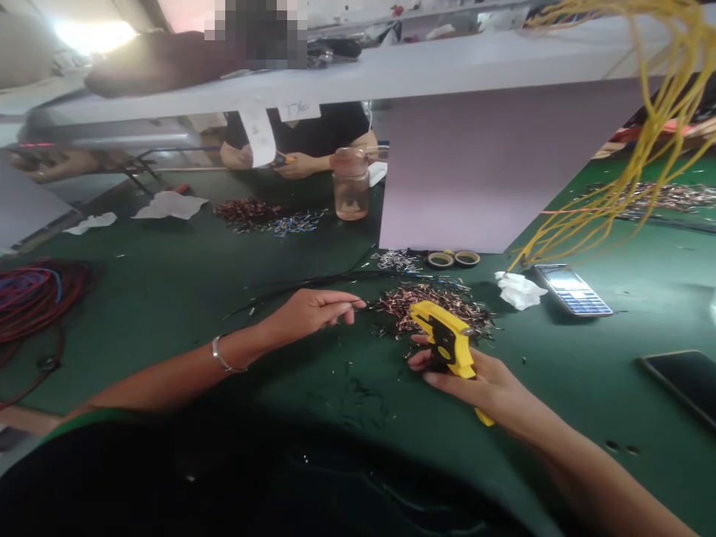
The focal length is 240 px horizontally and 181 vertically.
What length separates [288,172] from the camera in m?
0.694

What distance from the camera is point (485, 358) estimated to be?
0.266 metres

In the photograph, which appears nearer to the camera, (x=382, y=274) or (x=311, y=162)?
(x=382, y=274)

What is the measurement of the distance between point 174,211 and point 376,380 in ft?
2.480

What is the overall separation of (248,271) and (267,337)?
0.912 ft

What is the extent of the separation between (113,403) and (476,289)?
529 millimetres

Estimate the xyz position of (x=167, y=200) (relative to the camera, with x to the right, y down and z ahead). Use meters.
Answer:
(-0.577, -0.273, 0.652)

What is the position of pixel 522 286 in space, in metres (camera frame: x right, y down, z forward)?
(0.266, 0.040, 0.426)

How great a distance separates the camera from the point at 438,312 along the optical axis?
0.787 feet

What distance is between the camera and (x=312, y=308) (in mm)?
270

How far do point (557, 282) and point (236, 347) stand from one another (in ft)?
1.672

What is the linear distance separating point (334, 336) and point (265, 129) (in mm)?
353

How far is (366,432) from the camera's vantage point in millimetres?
288

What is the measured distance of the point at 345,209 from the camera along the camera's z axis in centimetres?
55.4

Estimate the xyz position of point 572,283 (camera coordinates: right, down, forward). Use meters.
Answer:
(0.345, 0.033, 0.434)

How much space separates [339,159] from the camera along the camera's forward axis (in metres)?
0.454

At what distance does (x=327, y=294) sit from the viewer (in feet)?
0.954

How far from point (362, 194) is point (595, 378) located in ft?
1.766

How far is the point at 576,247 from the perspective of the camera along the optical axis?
0.438 metres
